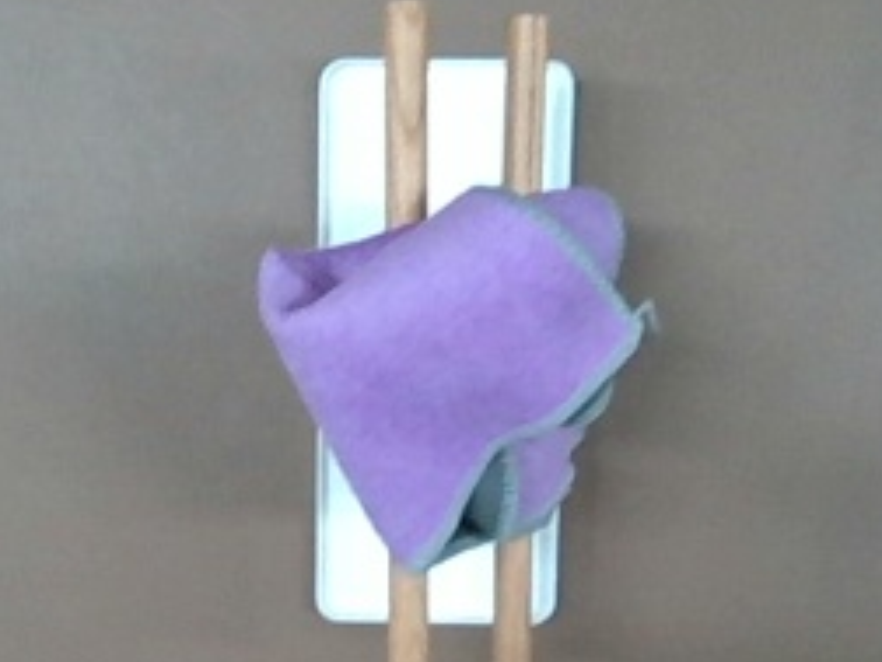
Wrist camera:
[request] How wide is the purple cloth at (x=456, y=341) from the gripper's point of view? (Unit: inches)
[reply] That'd be about 4.4 inches.
